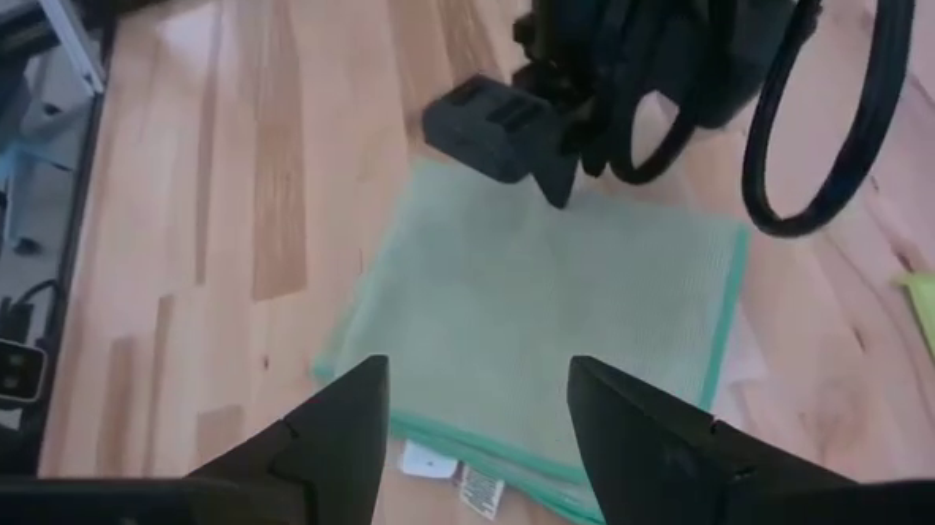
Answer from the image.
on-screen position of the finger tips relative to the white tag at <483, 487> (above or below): above
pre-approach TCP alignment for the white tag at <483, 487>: right: 1 inch / down: 6 inches
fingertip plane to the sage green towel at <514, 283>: 8 inches
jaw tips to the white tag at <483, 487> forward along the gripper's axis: 5 inches
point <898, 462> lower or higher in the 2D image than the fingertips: lower
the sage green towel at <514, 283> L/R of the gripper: right
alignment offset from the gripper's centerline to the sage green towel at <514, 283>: right: 2 inches, down: 2 inches
